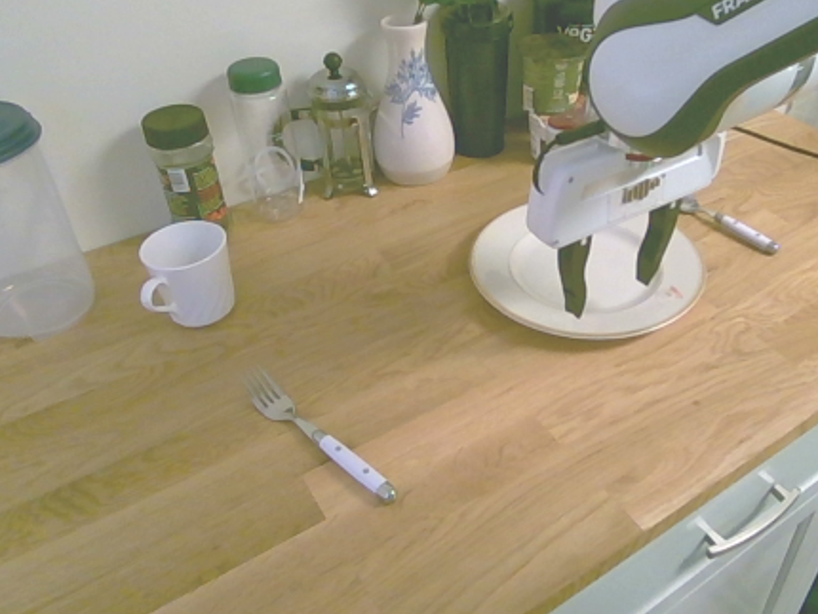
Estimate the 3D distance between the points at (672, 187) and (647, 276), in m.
0.108
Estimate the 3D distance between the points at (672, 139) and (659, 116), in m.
0.018
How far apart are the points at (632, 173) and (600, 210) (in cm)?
4.2
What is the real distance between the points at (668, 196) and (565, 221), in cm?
12.0
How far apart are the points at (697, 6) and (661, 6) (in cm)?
2.5
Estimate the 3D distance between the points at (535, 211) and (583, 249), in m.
0.068
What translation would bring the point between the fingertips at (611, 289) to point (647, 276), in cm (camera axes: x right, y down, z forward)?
3.7, -1.3, 0.9
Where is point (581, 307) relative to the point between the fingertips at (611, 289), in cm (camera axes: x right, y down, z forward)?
-3.4, 1.5, -3.4
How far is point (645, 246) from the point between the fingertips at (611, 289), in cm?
5.4
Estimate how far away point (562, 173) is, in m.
0.583
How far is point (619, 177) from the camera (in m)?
0.624
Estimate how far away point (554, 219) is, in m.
0.602
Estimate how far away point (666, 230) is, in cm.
71.0
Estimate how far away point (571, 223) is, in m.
0.616
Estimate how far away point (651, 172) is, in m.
0.641
